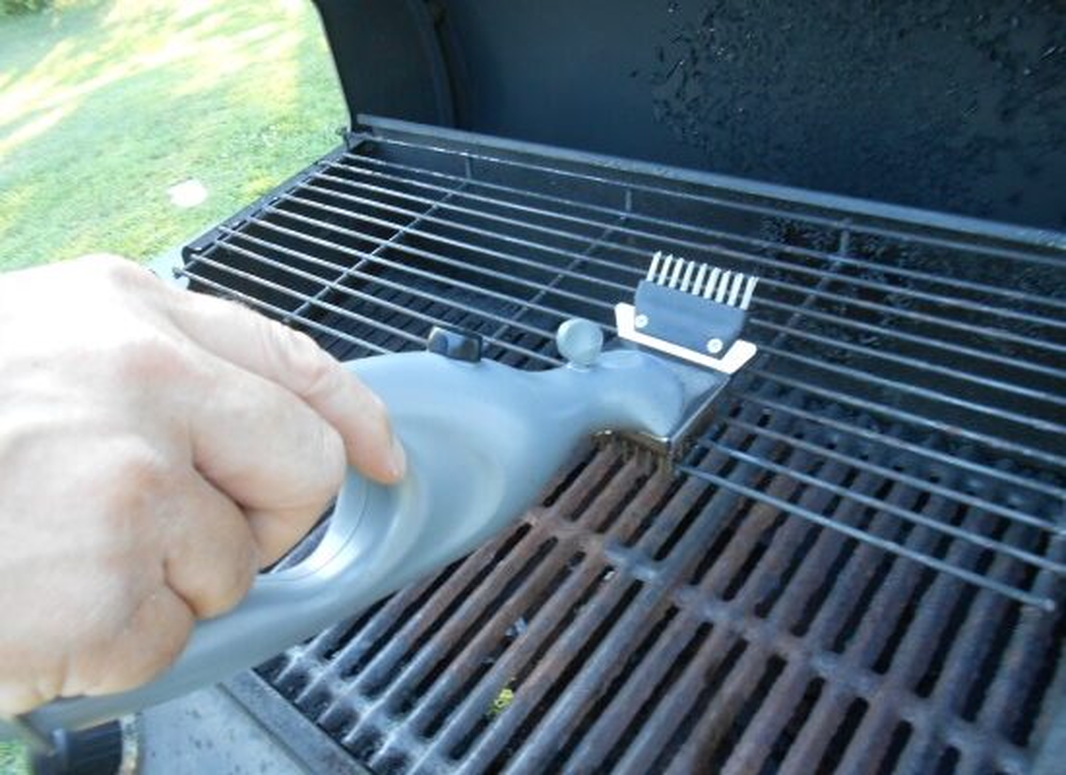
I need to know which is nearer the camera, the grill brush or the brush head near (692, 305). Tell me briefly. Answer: The grill brush, I think.
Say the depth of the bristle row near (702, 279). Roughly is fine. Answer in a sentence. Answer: I'd estimate 58 cm.
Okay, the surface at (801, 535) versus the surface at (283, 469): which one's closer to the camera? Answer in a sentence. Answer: The surface at (283, 469) is the nearer one.
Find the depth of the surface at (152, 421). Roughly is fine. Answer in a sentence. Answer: The surface at (152, 421) sits about 36 cm away.
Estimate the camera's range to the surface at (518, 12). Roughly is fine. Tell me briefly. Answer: Estimated at 73 cm.
